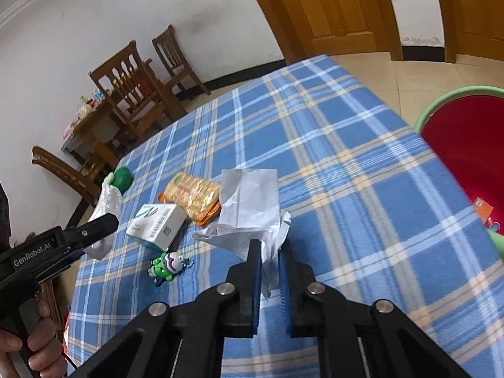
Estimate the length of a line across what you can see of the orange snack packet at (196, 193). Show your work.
Actual span ≈ 4.1 cm
Edges: (184, 210), (206, 179)
Apparent span = sqrt((206 - 184)^2 + (210 - 179)^2) = 38 px
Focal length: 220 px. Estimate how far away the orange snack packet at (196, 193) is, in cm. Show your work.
Depth = focal length * actual span / apparent span = 220 * 4.1 / 38 = 23.7 cm
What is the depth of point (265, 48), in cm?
168.4
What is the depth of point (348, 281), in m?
0.132
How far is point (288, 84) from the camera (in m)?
0.341
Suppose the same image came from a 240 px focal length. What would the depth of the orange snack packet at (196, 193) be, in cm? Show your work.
Depth = focal length * actual span / apparent span = 240 * 4.1 / 38 = 25.9 cm
